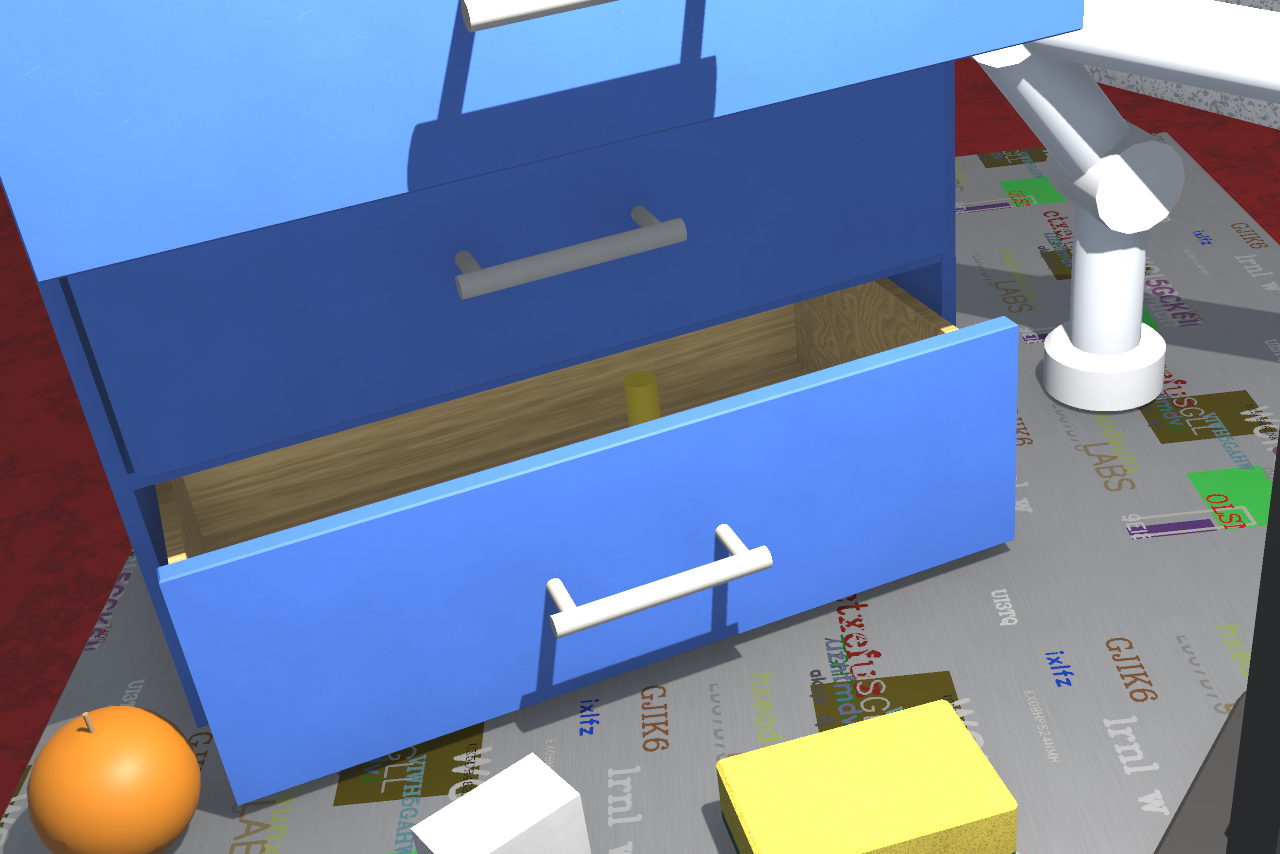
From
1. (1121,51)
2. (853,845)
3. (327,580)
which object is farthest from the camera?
(1121,51)

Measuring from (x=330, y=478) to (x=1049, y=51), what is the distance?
1.577 ft

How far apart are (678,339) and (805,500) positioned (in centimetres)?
24.4

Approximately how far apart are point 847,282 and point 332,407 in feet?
0.903

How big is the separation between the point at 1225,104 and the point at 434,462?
2.829 metres

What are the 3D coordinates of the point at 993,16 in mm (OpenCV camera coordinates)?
(142, -165, 581)

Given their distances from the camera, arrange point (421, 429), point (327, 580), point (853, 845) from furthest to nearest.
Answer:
point (421, 429), point (327, 580), point (853, 845)

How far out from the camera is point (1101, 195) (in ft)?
2.687

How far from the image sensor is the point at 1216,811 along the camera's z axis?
0.603m

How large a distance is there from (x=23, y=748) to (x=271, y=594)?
141.9 cm

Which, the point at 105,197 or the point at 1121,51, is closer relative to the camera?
the point at 105,197

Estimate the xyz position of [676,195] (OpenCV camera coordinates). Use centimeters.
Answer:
(1.7, -11.0, 69.0)

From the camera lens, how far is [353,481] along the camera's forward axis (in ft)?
2.929

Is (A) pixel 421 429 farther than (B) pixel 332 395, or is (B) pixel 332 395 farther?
(A) pixel 421 429

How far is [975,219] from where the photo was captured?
116.7 cm

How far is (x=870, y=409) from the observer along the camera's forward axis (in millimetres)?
703

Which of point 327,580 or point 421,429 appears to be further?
point 421,429

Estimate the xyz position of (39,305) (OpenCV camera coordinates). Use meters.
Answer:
(-1.284, -0.260, 3.100)

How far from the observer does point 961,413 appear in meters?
0.725

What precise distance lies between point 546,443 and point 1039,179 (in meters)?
0.544

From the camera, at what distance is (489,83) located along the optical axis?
20.42 inches

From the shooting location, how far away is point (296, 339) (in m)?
0.653

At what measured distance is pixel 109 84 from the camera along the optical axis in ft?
1.552
